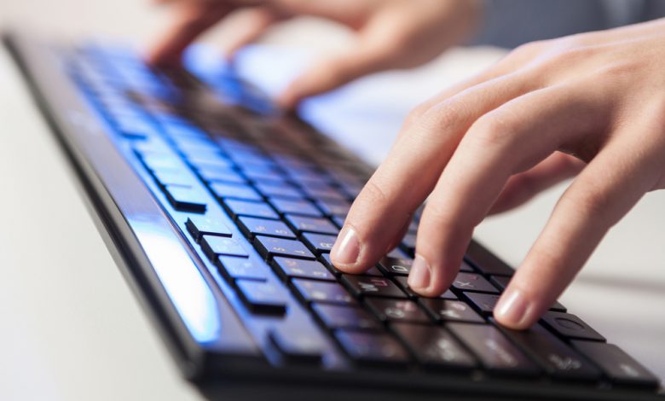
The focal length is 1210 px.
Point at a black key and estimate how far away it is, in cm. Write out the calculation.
Position in the image: (552, 354)
Edges: (500, 327), (597, 379)
Size in pixels = √((597 - 500)² + (379 - 327)²) = 110 px
Physical size ≈ 2.8 cm
Distance from the camera = focal length × physical size / size in pixels = 1210 × 2.8 / 110 = 30.8 cm
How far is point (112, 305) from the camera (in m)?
0.33
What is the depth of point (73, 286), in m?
0.34
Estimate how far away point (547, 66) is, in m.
0.38
